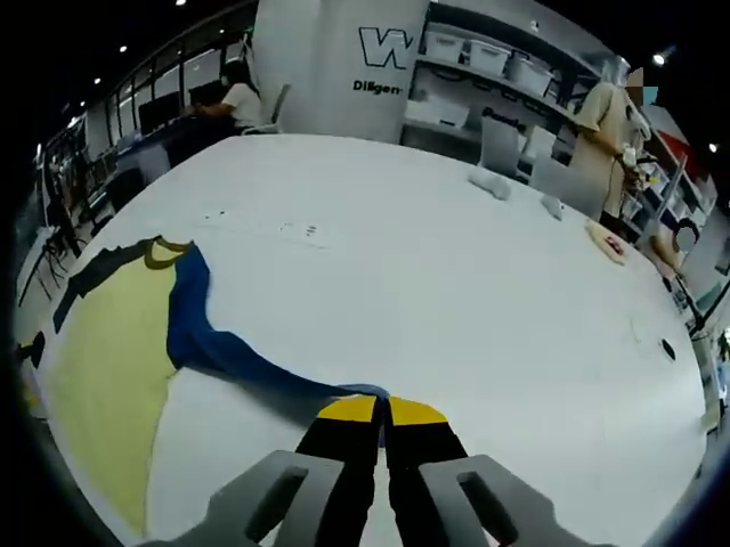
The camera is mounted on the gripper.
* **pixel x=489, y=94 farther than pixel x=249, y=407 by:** 138.1 centimetres
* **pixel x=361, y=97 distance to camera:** 184.4 centimetres
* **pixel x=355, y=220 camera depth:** 40.1 centimetres
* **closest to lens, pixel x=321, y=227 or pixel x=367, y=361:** Pixel x=367, y=361
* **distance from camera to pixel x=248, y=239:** 33.9 centimetres
